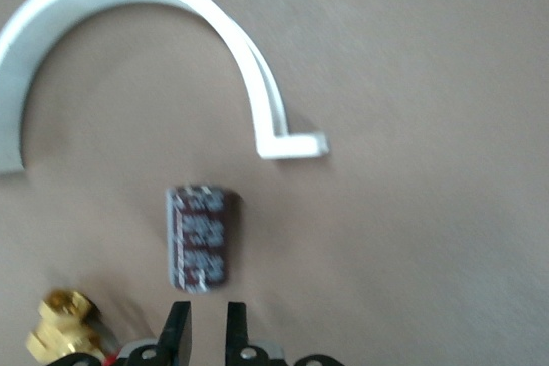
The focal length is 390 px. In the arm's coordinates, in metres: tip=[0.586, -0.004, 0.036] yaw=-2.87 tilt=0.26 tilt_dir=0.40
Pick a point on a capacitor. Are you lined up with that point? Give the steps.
Capacitor: at (198, 238)
Where the gripper would land: (231, 300)
Gap right in the image ~ -0.009 m
Gap up in the image ~ 0.039 m
Image right, in the arm's axes = (cos(yaw), sin(yaw)) = (cos(-2.87), sin(-2.87)) = (-0.963, -0.268)
Image up, in the arm's axes = (-sin(yaw), cos(yaw)) = (0.268, -0.963)
Move = gap right * image right + gap up * image up = -0.009 * (-0.963, -0.268) + 0.039 * (0.268, -0.963) = (0.019, -0.035) m
Goal = tip + move = (0.586, -0.004) + (0.019, -0.035) = (0.605, -0.039) m
Distance to move = sqrt(0.019**2 + (-0.035)**2) = 0.040 m
Lined up (within 0.02 m)? 0.040 >= 0.02, so no
